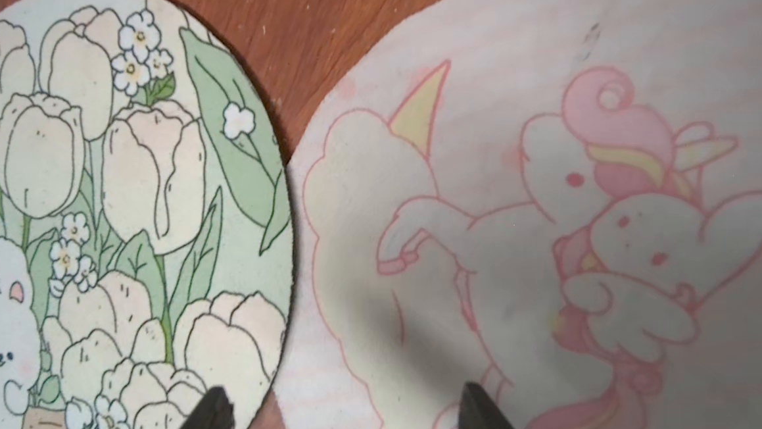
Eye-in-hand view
[request] left/right distance from the fingertips to the pink unicorn coaster seen at (626, 251)
Report lengths in inches. Leave out the unit. Use signs: + is right.
[reply] 2.7
[request] In order to align with the green tulip coaster seen at (100, 238), should the arm translate left or right?
[reply] left
[request] From the tips of the fingers, how far forward along the approach axis is the green tulip coaster seen at (100, 238)? Report lengths in inches. Leave out the unit.
[reply] 2.6
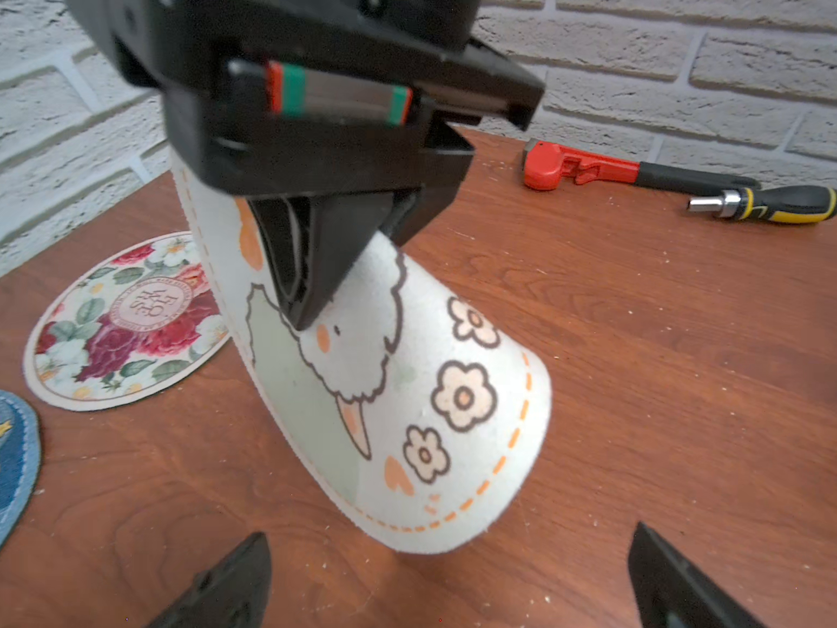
[request] left/right distance from the fingertips to the red wrench
Report lengths in inches. Leave out the unit. Count right as positive.
[reply] 4.9
[request] In order to align with the screwdriver, should the arm translate left or right?
[reply] right
[request] From the tips of the fingers, how far forward along the approach axis is the red wrench? Report lengths in inches. Leave out the unit.
[reply] 13.2
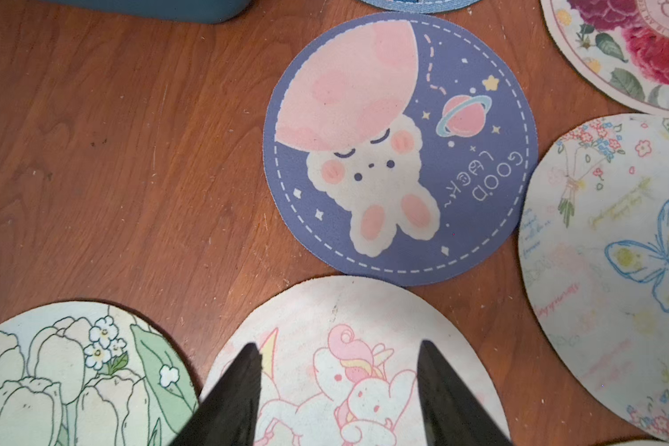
[request] left/right distance from the fingertips to the rose-printed round coaster seen at (657, 16)
Report lengths in inches. Leave out the unit. Use signs: + is right.
[reply] 8.6
[request] In order to align with the pale green tulip coaster seen at (45, 380), should the arm translate left or right?
[reply] left
[request] From the tips of the fingers, how far forward along the approach axis is the pale green tulip coaster seen at (45, 380)? Report lengths in inches. Leave out the unit.
[reply] 1.8
